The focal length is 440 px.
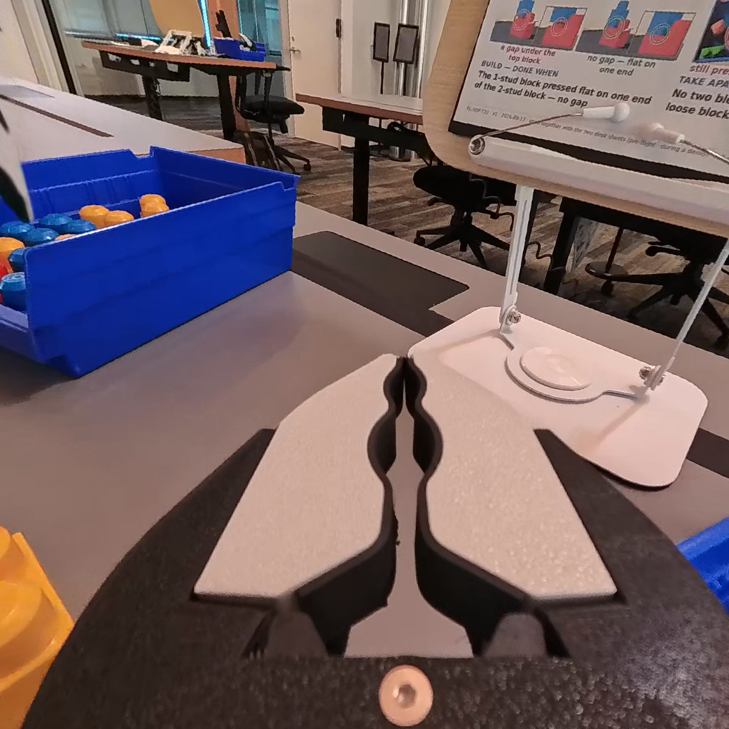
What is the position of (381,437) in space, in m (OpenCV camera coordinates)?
(0.005, 0.017, 0.095)

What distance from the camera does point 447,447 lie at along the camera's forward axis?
88 mm

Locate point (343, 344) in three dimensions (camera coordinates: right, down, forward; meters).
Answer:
(-0.015, -0.016, 0.407)

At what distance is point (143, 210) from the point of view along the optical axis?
1.688ft

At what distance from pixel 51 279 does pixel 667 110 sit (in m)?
0.389

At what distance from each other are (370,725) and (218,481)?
0.166ft

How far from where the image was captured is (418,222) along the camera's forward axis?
3181 mm

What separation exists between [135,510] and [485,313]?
0.357 meters

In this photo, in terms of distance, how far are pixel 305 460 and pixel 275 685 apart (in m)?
0.042

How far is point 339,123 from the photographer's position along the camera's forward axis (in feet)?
7.003

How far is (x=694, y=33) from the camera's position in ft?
0.778

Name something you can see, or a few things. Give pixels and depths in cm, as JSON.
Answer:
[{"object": "white stand", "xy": [591, 390], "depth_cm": 34.3}, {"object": "grey table", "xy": [120, 430], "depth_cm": 30.5}]

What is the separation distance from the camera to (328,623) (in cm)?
6.9

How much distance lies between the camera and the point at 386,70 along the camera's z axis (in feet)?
16.388

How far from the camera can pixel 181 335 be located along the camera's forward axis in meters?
0.409
